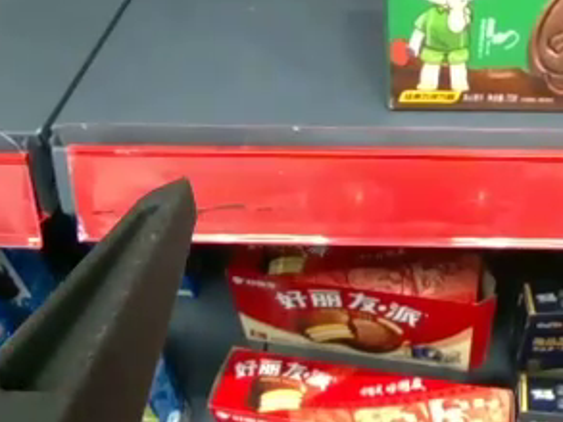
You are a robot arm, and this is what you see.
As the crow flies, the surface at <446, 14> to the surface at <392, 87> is 4 cm.
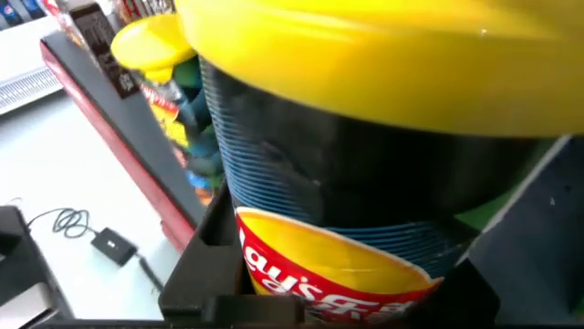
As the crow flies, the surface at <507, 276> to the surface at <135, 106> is 58 cm.
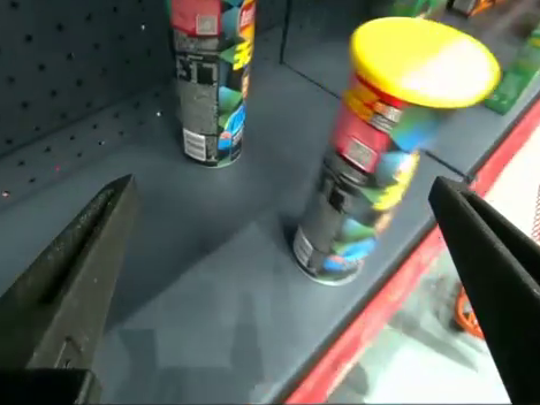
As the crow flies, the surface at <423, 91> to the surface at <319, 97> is 33 cm.
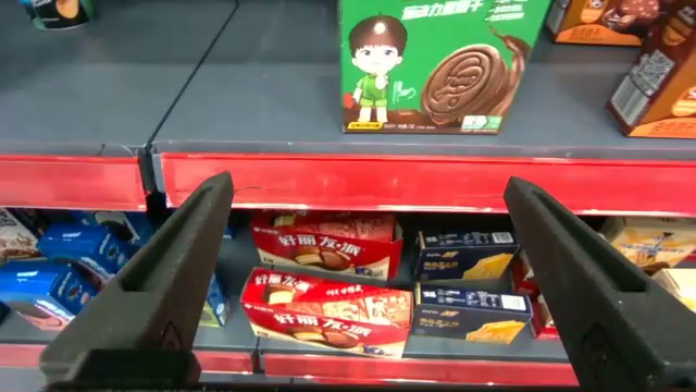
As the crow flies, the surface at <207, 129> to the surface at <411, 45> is 16 cm.
